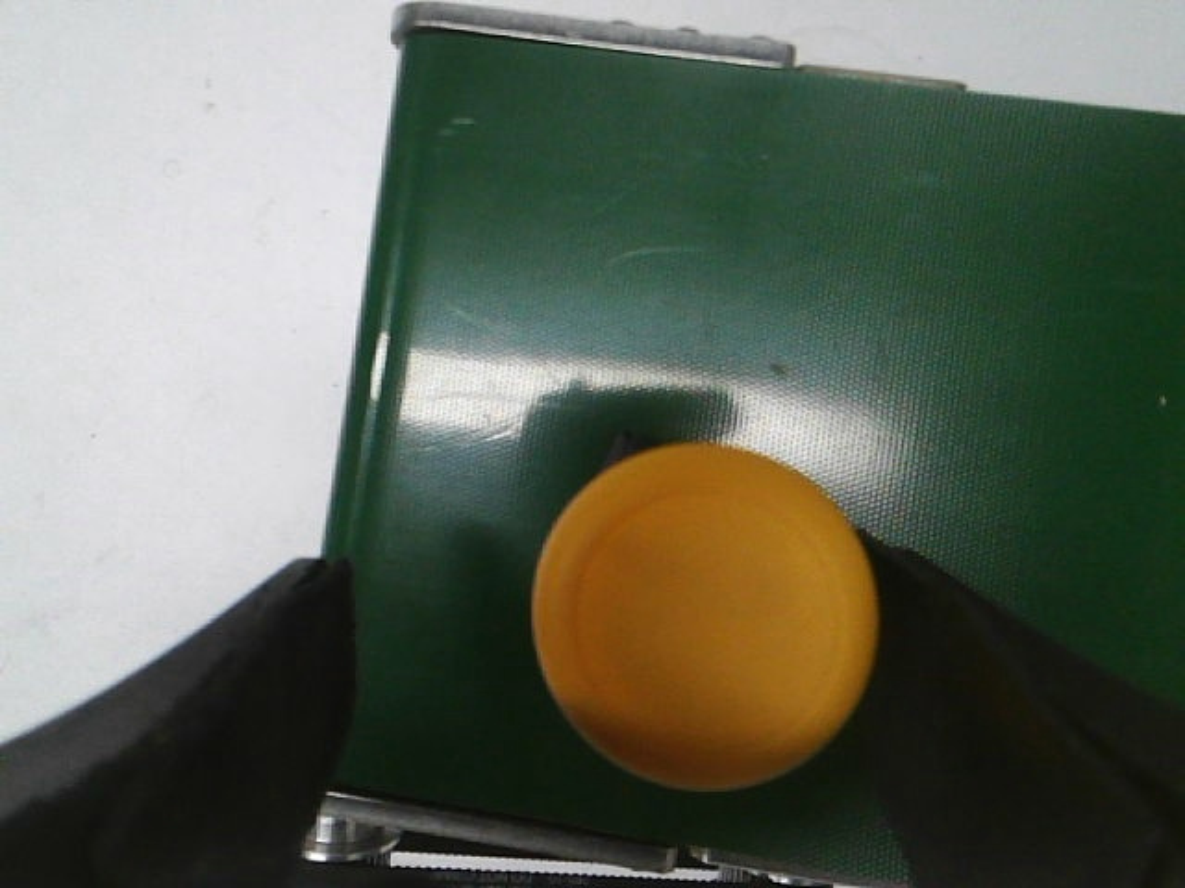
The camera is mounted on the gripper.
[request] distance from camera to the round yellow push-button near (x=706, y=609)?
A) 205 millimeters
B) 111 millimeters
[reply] B) 111 millimeters
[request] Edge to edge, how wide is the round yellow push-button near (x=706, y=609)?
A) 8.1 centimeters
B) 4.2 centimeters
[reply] B) 4.2 centimeters
